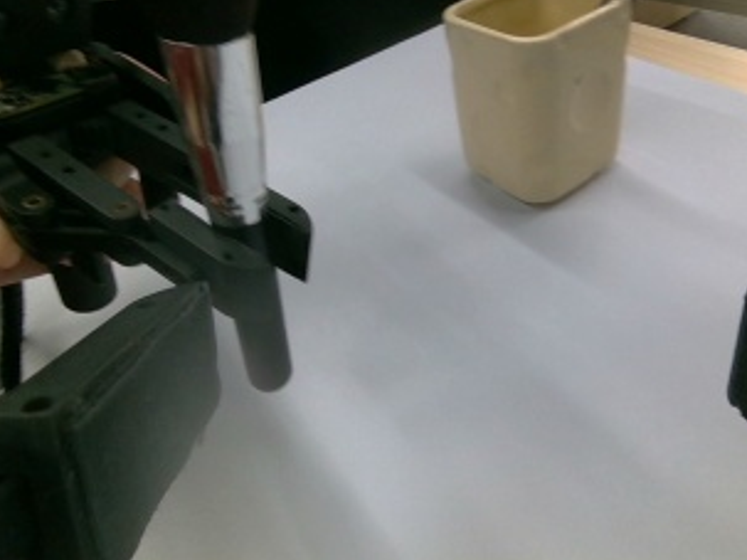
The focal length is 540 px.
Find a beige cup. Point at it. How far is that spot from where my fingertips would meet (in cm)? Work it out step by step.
Where the fingertips would meet: pixel (465, 297), depth ≈ 11.2 cm
Beige cup: pixel (526, 87), depth ≈ 27.5 cm
Ahead = object depth - fingertip depth = 27.5 - 11.2 = 16.3 cm
Right of the fingertips ≈ 4.4 cm
Down from the fingertips ≈ -9.8 cm
Total distance = √(ahead² + right² + down²) = √(16.3² + 4.4² + (-9.8)²) = 19.5 cm
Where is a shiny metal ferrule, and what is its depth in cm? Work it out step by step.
Location: (215, 75)
Edges: (186, 135), (262, 126)
Apparent size = √((262 - 186)² + (135 - 126)²) = 77 px
Physical size ≈ 1.8 cm
Distance from the camera = focal length × physical size / apparent size = 540 × 1.8 / 77 = 12.6 cm
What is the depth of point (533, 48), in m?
0.26
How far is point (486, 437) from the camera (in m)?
0.23
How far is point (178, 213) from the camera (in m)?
0.15
